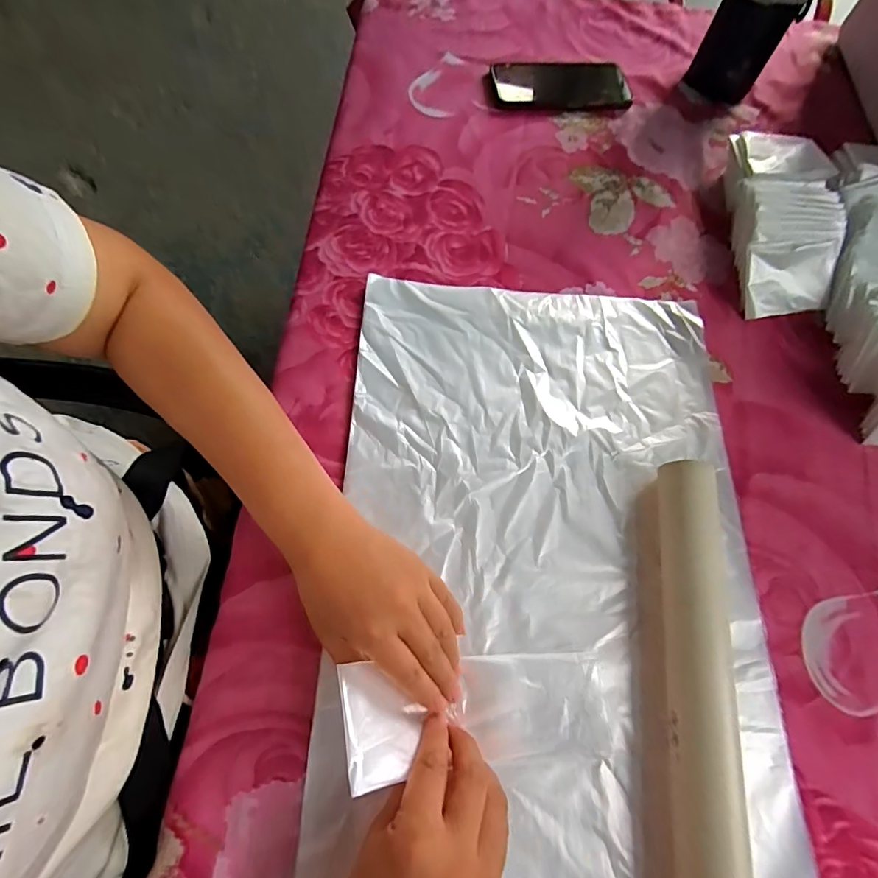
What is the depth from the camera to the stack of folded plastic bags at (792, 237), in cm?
45.8
